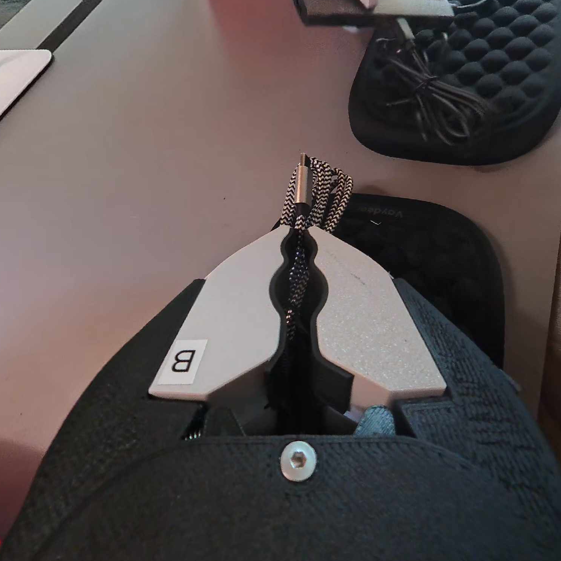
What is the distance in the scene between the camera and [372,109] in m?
0.18

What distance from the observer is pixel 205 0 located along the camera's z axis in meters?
0.33

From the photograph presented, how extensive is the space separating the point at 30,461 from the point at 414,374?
0.742ft

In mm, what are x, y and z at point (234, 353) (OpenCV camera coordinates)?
(-11, 17, 75)

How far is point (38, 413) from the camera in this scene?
0.20 meters

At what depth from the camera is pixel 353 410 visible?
0.07 meters

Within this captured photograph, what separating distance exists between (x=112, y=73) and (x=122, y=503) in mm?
417

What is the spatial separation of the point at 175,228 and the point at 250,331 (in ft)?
0.54

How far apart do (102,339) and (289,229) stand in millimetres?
157

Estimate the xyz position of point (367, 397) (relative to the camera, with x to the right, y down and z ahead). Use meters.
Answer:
(0.019, 0.024, 0.066)

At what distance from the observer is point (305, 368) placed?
0.14m

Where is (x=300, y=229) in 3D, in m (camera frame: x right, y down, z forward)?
(0.010, -0.024, 0.138)

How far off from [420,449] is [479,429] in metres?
0.01

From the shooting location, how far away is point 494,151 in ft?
0.52

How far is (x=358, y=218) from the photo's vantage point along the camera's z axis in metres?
0.16

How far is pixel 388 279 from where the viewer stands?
9.3 centimetres

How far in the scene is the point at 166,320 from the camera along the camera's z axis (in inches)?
3.33

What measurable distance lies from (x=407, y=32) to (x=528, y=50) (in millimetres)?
75
